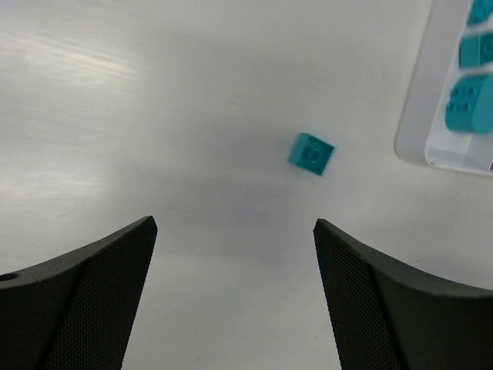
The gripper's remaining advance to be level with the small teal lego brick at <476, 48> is 21.6 centimetres.
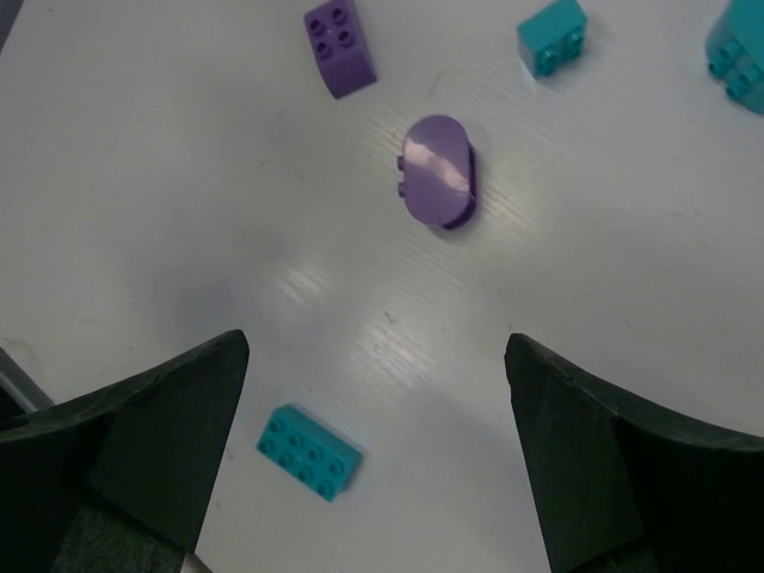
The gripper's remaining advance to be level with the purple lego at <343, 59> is 21.6 centimetres.
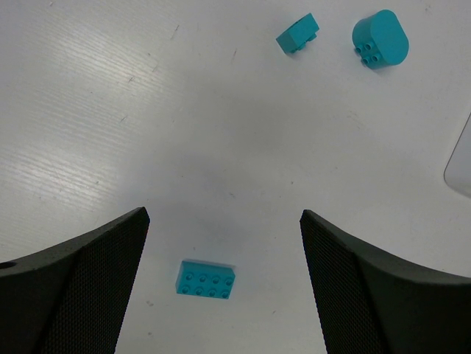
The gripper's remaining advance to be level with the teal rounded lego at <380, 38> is 23.9 centimetres.
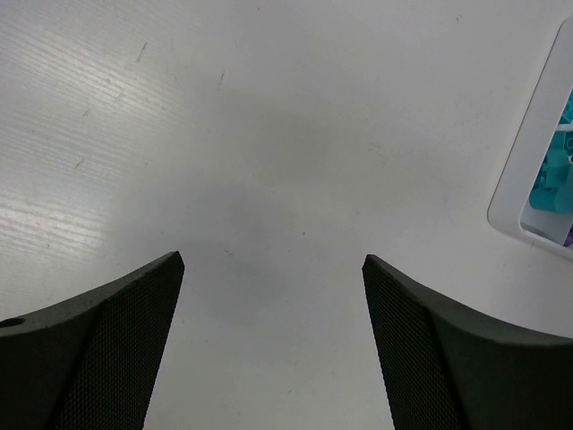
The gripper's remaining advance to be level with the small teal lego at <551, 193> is 21.1 centimetres.
